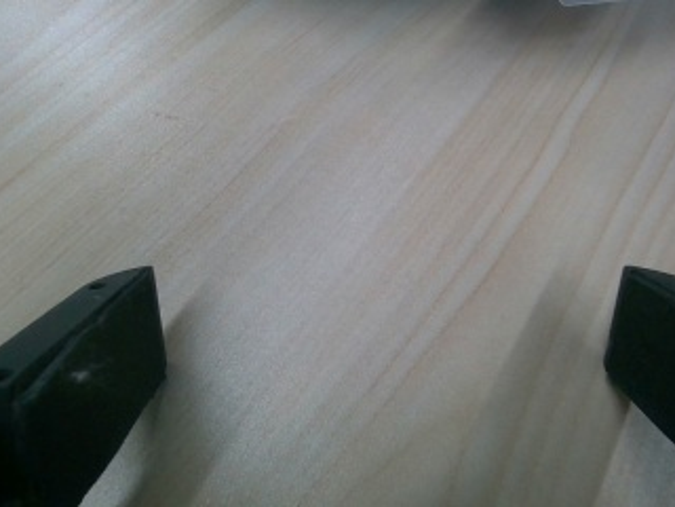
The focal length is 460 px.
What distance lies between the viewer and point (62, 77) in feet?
0.446

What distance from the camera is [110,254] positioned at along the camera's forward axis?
0.110 m

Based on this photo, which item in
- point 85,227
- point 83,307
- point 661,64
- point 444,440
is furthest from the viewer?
point 661,64

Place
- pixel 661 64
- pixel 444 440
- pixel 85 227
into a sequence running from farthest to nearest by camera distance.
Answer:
pixel 661 64 → pixel 85 227 → pixel 444 440

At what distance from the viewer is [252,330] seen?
0.102 meters

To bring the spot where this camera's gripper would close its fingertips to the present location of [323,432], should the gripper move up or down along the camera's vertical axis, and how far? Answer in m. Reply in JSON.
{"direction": "down", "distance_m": 0.028}

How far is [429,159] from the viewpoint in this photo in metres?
0.124

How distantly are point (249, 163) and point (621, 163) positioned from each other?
10.0 cm

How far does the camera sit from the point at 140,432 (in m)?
0.092

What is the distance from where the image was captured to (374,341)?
0.101 m

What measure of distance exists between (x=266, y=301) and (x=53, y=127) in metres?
0.082

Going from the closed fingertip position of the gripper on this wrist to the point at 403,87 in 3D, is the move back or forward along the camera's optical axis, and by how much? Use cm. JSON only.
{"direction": "forward", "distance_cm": 2.2}

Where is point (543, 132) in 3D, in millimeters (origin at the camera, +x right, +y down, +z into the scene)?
(58, -34, 128)

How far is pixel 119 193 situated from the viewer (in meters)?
0.118

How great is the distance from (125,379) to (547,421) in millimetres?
81

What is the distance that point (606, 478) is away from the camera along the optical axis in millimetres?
88

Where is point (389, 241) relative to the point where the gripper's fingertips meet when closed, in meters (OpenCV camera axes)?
(0.003, -0.010, -0.001)

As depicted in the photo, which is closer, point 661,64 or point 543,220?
point 543,220

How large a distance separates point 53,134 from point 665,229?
16.4 cm

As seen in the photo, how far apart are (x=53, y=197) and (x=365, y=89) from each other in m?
0.090

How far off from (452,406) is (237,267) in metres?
0.057

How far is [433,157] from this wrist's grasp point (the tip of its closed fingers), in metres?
0.039

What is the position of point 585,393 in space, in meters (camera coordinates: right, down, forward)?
(0.052, 0.030, 0.096)

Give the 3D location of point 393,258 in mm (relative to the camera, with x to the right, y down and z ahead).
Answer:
(13, 1, 110)

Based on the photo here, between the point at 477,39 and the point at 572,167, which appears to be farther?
the point at 477,39

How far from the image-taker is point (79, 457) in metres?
0.062

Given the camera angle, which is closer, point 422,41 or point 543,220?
point 543,220
